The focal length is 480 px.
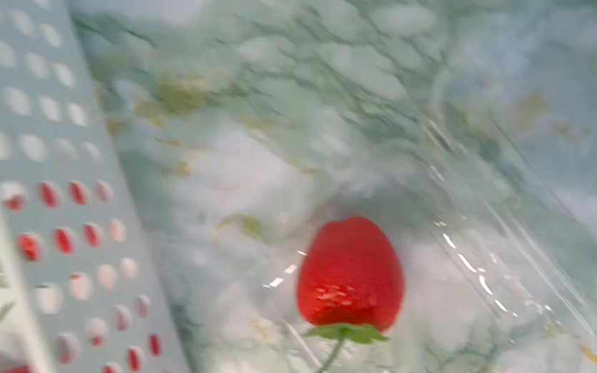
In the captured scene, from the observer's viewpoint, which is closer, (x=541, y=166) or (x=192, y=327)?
(x=541, y=166)

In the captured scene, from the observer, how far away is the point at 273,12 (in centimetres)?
20.1

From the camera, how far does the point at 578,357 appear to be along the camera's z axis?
183 millimetres

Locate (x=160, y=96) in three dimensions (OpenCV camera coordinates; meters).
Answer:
(-0.059, -0.036, 0.208)

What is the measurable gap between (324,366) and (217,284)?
2.22 inches

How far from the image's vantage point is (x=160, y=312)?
0.198 metres

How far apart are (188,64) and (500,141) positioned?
13.1 cm

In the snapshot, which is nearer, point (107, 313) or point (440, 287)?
point (107, 313)

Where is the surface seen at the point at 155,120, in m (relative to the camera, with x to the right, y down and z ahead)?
(-0.062, -0.026, 0.209)

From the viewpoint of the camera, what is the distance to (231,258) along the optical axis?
204mm

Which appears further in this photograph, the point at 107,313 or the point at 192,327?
the point at 192,327

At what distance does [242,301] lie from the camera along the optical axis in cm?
20.3

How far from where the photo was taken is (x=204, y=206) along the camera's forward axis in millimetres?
205

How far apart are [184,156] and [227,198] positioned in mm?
25

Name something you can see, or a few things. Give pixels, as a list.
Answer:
- clear container (441, 337)

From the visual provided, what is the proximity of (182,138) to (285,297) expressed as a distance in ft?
0.254

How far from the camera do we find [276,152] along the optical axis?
20.1cm

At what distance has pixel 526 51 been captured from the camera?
187 mm
